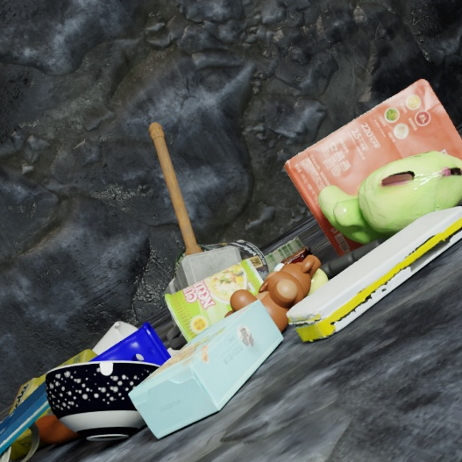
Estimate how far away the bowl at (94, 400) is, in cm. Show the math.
Edge pixels: (47, 374), (151, 374)
True size ≈ 10.5 cm
Apparent size = 151 − 47 = 104 px
Focal length ≈ 800 px
Distance from the camera = focal length × true size / apparent size = 800 × 10.5 / 104 = 80.8 cm
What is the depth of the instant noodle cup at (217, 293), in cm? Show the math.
Edge pixels: (173, 319), (263, 279)
True size ≈ 11.6 cm
Apparent size = √((263 − 173)² + (319 − 279)²) = 98 px
Distance from the camera = focal length × true size / apparent size = 800 × 11.6 / 98 = 94.7 cm
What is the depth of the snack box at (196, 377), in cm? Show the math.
Edge pixels: (146, 425), (272, 320)
True size ≈ 15.4 cm
Apparent size = √((272 − 146)² + (425 − 320)²) = 164 px
Distance from the camera = focal length × true size / apparent size = 800 × 15.4 / 164 = 75.1 cm
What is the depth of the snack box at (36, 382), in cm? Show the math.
Edge pixels: (91, 349), (13, 461)
True size ≈ 19.8 cm
Apparent size = √((91 − 13)² + (461 − 349)²) = 136 px
Distance from the camera = focal length × true size / apparent size = 800 × 19.8 / 136 = 116.5 cm
